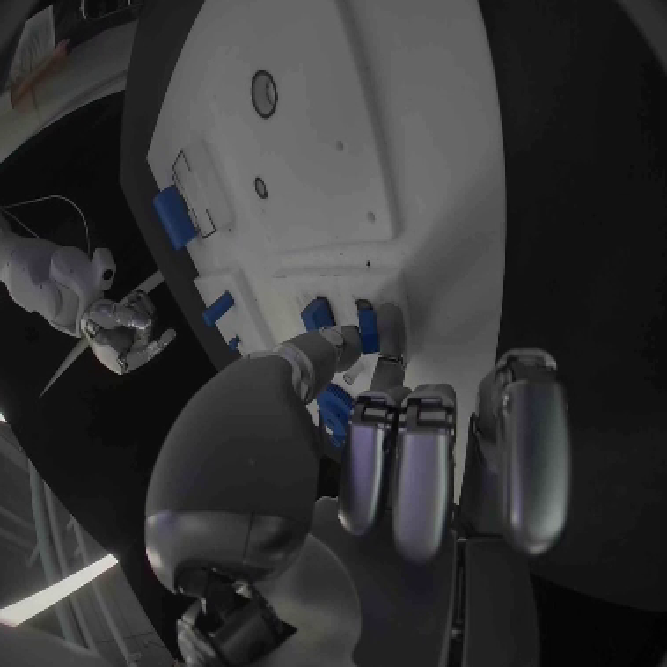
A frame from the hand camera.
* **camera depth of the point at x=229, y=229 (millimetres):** 222
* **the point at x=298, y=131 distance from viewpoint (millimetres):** 113
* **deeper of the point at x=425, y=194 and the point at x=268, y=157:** point at x=268, y=157
